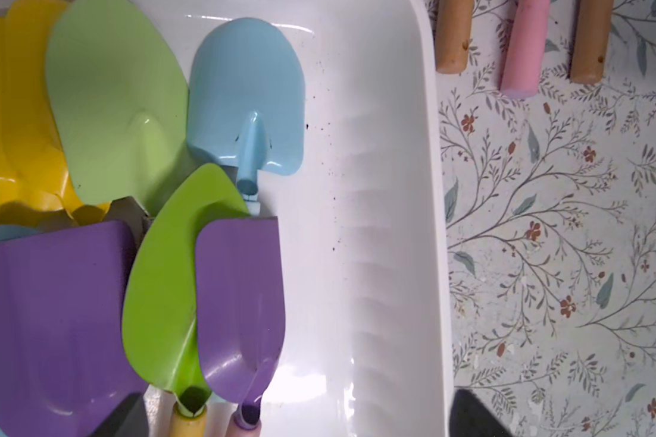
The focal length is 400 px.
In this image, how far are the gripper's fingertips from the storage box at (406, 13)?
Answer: 0.177 meters
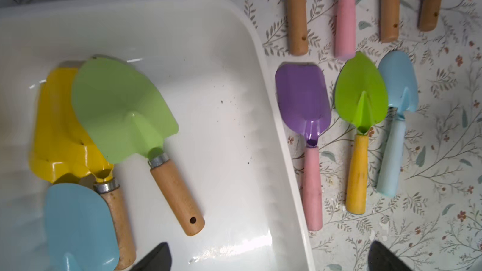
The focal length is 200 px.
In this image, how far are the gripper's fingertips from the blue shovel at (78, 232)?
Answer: 0.185 meters
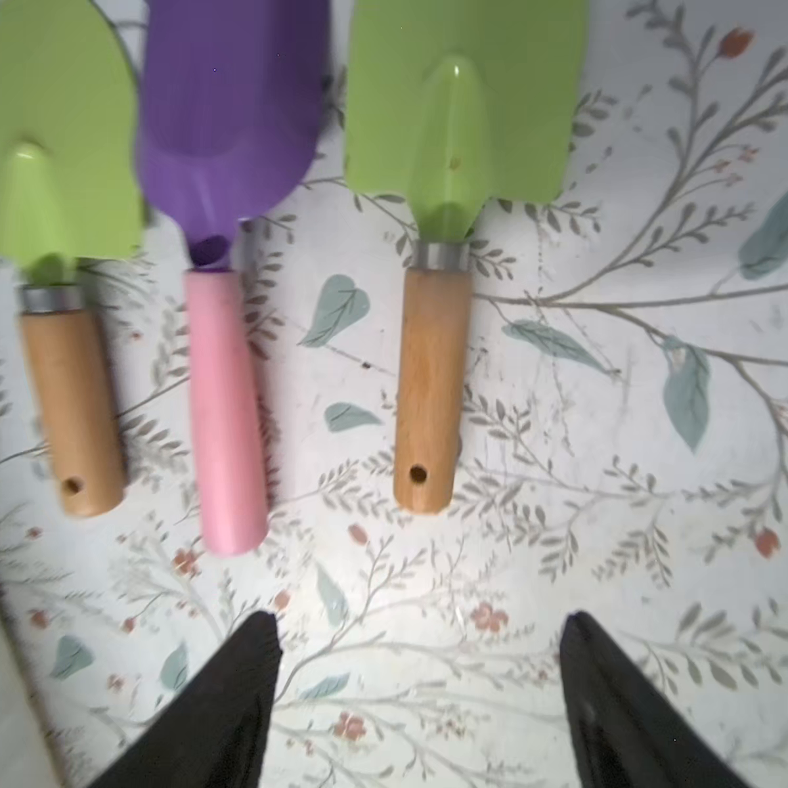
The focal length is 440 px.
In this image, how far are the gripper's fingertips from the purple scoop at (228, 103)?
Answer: 0.147 meters
